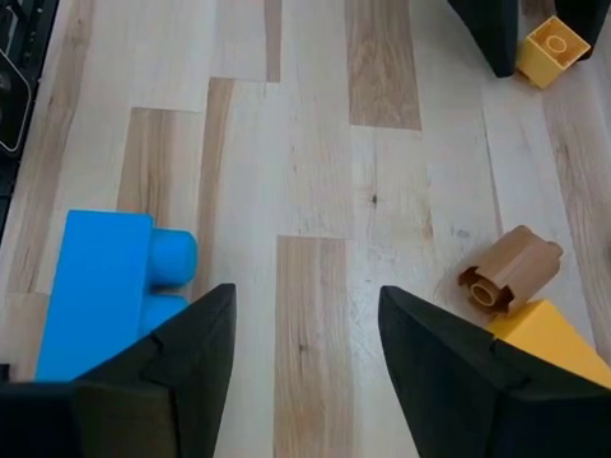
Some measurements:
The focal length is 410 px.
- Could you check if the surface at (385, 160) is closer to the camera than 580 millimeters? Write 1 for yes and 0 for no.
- 1
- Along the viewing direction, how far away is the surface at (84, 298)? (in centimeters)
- 17 centimeters.
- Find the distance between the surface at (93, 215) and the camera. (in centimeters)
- 18 centimeters.
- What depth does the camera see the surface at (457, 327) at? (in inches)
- 3 inches.
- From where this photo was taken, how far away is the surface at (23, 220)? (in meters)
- 0.20 meters.
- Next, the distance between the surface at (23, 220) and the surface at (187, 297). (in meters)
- 0.10 meters.
